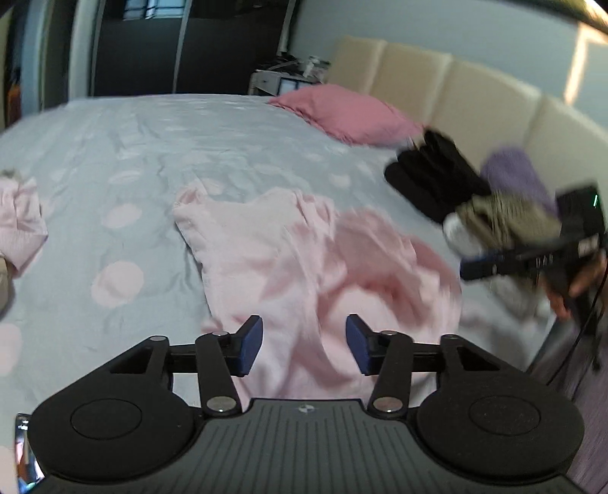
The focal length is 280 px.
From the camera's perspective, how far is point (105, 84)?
1.341 m

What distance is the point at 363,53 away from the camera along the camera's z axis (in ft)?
4.082

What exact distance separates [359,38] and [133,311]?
1717 mm

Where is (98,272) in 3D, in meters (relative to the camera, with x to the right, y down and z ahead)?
(-0.257, 0.026, 0.274)

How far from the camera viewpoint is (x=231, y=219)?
425 millimetres

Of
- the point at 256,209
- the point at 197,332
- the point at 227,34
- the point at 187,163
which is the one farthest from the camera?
the point at 227,34

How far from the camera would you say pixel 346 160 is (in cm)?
78.4

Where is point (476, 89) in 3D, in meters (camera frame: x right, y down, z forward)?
(0.676, -0.653, 0.842)

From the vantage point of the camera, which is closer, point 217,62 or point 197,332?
point 197,332

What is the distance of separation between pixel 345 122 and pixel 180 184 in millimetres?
724

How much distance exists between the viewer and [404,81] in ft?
3.638

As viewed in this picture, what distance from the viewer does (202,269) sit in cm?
32.4

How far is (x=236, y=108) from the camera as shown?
103.5 centimetres

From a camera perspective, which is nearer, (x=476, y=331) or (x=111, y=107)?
(x=476, y=331)

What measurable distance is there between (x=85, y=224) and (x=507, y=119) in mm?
1257

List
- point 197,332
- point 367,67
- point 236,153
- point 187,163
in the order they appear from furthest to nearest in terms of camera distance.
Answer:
point 367,67 > point 236,153 > point 187,163 > point 197,332

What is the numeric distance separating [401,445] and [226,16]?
7.801 ft

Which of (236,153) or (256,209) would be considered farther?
(236,153)

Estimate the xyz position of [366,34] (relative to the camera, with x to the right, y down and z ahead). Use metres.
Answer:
(0.354, -1.320, 1.305)

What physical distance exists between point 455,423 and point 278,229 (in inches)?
15.90

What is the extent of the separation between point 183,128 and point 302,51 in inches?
63.83

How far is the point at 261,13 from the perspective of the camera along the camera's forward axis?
157.3 cm

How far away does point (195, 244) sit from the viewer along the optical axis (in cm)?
35.0
